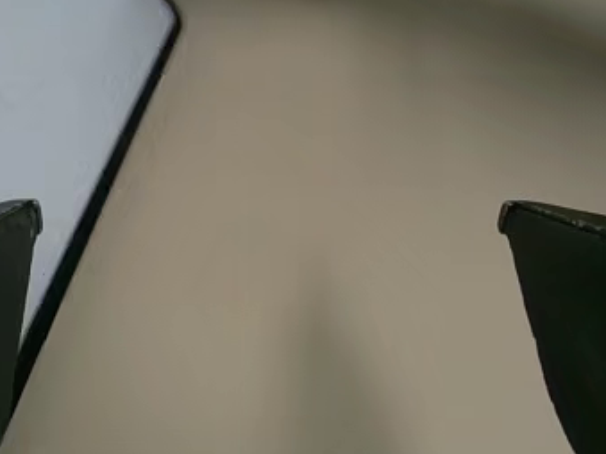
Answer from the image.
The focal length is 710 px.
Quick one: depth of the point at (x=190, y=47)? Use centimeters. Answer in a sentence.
Measured from the camera, the point at (x=190, y=47) is 26.2 cm away.
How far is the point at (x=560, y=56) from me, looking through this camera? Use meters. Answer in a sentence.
Relative to the camera, the point at (x=560, y=56) sits at a depth of 0.277 m.
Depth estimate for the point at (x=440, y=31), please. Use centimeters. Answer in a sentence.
The point at (x=440, y=31) has a depth from the camera of 28.4 cm.
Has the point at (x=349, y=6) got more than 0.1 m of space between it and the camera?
yes
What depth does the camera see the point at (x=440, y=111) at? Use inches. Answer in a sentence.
Looking through the camera, the point at (x=440, y=111) is about 9.6 in away.
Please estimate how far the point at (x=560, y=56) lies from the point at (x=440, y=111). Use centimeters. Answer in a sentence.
As the crow flies, the point at (x=560, y=56) to the point at (x=440, y=111) is 6.7 cm.
